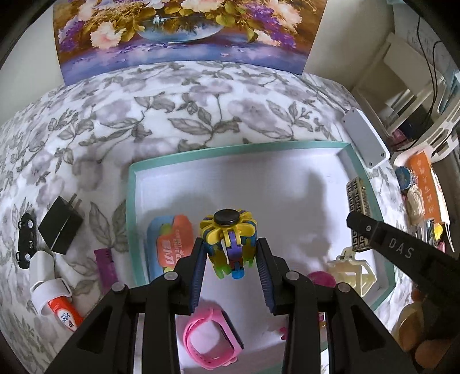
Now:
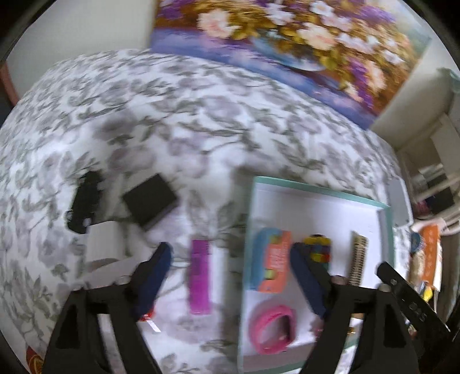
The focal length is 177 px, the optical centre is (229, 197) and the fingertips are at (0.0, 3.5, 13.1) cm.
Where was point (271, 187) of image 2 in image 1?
[156, 170]
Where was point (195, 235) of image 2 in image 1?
[99, 245]
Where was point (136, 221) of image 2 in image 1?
[48, 246]
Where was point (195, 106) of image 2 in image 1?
[92, 121]
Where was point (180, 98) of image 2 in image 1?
[79, 119]
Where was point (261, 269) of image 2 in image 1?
[156, 268]
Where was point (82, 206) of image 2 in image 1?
[25, 245]
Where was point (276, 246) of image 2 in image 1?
[167, 238]
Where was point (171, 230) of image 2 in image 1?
[82, 246]
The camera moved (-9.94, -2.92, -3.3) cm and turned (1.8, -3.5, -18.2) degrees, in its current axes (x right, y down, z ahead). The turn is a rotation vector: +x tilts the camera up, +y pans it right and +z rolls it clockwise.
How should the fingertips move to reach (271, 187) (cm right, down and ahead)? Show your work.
In image 1: (156, 170)
Lens distortion: small
With the camera's turn undone = (156, 170) rotated by (-1.8, 3.5, 18.2) degrees = (179, 157)
Shift in x = 179 - 271 = -92 px
Pixels from centre = 179 - 229 = -50 px
Depth = (focal length * move right - pixels from centre * move ahead) / shift = (177 * (-9.94) - (-50) * (-3.3)) / (-92) = (-1759.38 - 165) / (-92) = -1924.38 / (-92) = 20.9 cm
Right of the camera ≈ 5.1 cm
Down from the camera ≈ -1.3 cm
From the fingertips = (right, down, depth) - fingertips = (5.1, -1.3, 20.9) - (0.0, 3.5, 13.1) = (5.1, -4.8, 7.8) cm
Between the fingers? no
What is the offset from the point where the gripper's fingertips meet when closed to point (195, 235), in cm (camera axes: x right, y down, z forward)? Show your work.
In image 1: (99, 245)
Lens distortion: too large to triangulate
Depth by eye ≈ 18.3 cm
Right of the camera = (x - centre x) * depth / focal length = (195 - 229) * 18.3 / 177 = -3.5 cm
Down from the camera = (y - centre y) * depth / focal length = (235 - 197) * 18.3 / 177 = 3.9 cm
From the fingertips = (right, down, depth) - fingertips = (-3.5, 3.9, 18.3) - (0.0, 3.5, 13.1) = (-3.5, 0.4, 5.2) cm
Between the fingers? no
